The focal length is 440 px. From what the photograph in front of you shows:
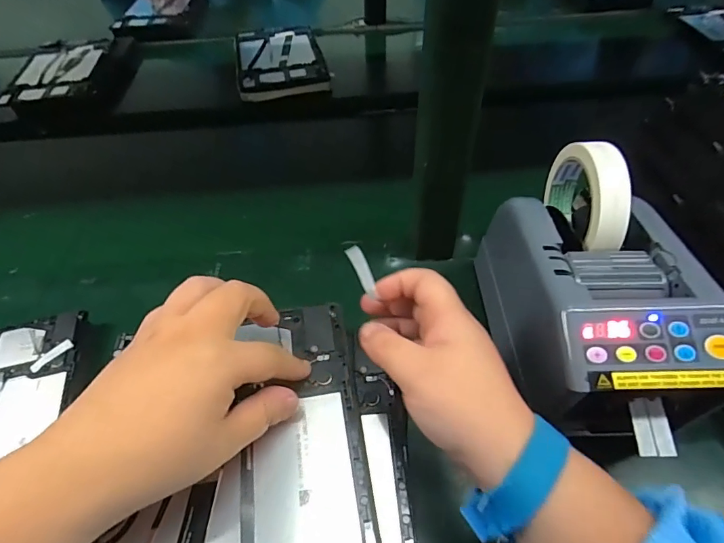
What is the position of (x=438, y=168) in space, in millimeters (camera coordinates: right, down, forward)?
(67, -90, 387)

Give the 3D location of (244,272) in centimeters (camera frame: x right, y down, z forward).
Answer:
(-12.8, 0.1, 48.2)

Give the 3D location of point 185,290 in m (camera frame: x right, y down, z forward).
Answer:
(-0.096, 0.010, 0.241)

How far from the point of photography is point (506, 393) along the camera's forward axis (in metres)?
0.221

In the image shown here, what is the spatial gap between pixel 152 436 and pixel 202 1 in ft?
3.707

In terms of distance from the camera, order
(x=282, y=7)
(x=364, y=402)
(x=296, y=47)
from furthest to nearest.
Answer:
(x=282, y=7), (x=296, y=47), (x=364, y=402)

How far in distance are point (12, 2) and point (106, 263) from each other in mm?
1196

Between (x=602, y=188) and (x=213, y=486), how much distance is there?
1.008 ft

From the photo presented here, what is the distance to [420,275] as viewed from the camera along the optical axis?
0.865 ft

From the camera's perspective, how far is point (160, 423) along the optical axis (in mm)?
191

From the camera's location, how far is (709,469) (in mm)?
340

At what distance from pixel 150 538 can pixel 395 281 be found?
7.38 inches

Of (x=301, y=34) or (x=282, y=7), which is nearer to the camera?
(x=301, y=34)

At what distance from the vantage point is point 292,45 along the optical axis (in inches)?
33.75

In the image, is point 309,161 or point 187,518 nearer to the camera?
point 187,518

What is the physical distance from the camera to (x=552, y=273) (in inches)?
11.37

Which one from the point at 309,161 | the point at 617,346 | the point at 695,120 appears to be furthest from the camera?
the point at 309,161

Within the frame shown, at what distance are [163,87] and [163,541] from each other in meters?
0.890

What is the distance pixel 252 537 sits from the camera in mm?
221

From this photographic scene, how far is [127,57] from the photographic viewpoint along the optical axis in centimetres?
89.3

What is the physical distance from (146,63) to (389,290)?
0.912 meters

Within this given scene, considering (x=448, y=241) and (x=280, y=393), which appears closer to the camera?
(x=280, y=393)

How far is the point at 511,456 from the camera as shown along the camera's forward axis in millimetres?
200
